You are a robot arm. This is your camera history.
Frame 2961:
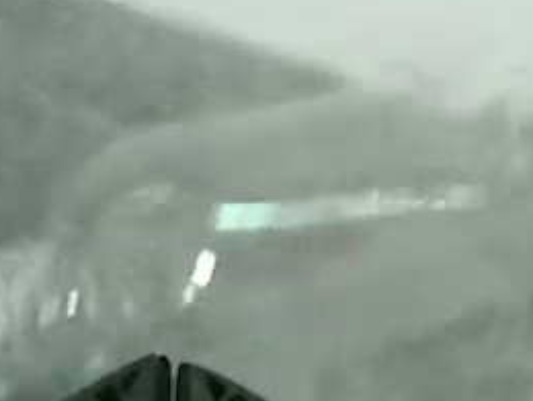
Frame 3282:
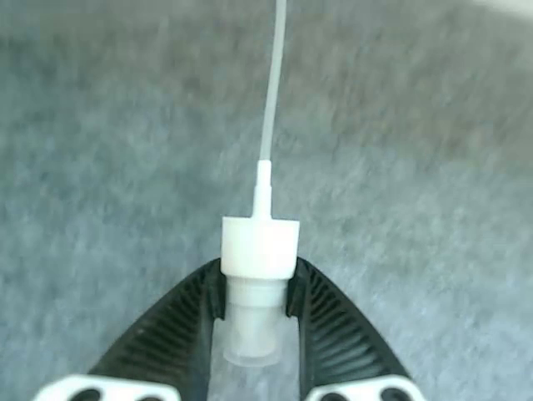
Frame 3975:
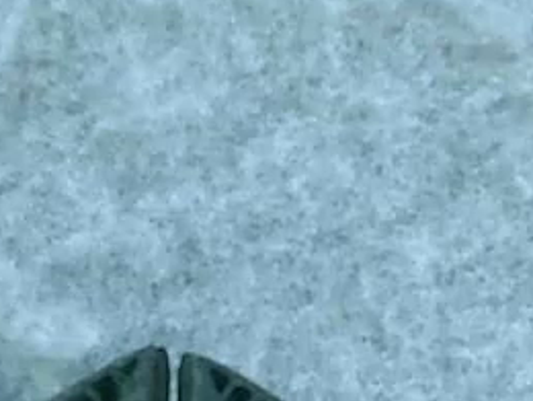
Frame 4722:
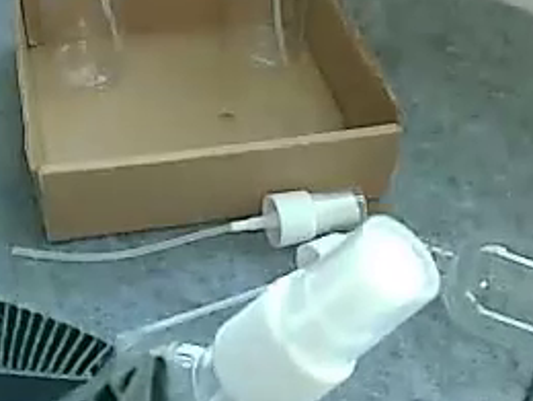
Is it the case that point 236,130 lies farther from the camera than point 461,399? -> Yes
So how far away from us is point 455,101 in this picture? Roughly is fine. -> About 45 cm
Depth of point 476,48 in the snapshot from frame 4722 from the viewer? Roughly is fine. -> About 49 cm
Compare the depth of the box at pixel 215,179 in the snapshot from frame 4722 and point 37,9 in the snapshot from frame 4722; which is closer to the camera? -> The box at pixel 215,179 in the snapshot from frame 4722
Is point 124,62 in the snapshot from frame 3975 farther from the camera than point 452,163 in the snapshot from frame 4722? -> No
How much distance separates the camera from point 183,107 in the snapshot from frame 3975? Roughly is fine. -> About 14 cm
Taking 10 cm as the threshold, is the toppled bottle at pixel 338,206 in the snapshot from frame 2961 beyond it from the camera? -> Yes
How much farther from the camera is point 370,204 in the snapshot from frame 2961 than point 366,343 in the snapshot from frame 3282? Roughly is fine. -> 9 cm
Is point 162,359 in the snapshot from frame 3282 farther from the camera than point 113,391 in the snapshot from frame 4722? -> No
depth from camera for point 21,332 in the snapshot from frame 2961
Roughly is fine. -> About 15 cm
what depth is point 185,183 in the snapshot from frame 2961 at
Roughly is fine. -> About 18 cm
